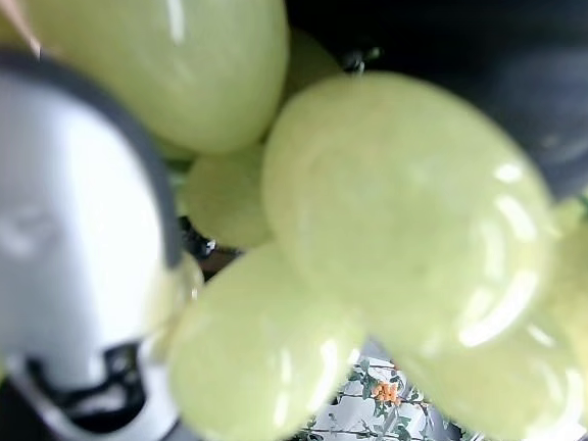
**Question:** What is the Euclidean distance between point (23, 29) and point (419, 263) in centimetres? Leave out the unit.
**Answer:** 7.2

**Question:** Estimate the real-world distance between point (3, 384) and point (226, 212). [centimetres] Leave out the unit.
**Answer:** 6.3

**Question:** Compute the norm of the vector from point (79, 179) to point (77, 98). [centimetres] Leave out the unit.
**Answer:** 1.1

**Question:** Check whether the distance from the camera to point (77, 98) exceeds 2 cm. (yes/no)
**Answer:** yes

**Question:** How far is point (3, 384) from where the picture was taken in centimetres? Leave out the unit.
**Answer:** 7.1

